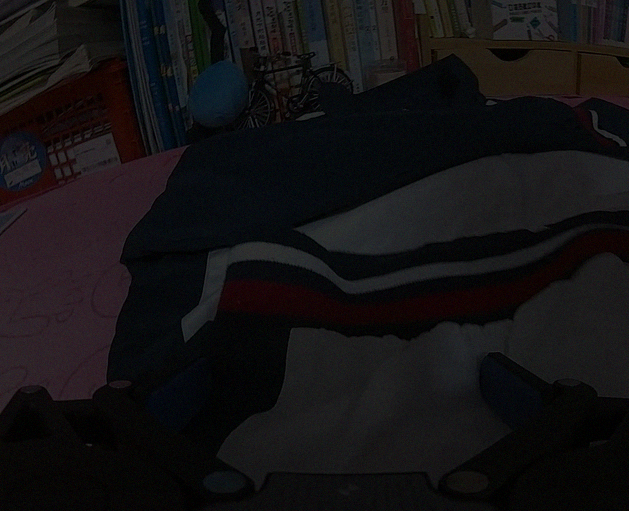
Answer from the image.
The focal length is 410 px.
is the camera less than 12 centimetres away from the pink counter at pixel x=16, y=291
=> No
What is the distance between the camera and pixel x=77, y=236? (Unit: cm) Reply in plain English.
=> It's 31.3 centimetres away.
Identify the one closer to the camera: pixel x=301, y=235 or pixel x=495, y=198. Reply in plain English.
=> Should be pixel x=301, y=235.
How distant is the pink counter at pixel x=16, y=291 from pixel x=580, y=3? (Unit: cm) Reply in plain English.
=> I'd say 74.9 centimetres.
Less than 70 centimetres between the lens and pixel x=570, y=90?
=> Yes
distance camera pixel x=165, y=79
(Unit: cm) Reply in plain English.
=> Depth: 42.4 centimetres.
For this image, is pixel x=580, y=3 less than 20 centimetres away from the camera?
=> No
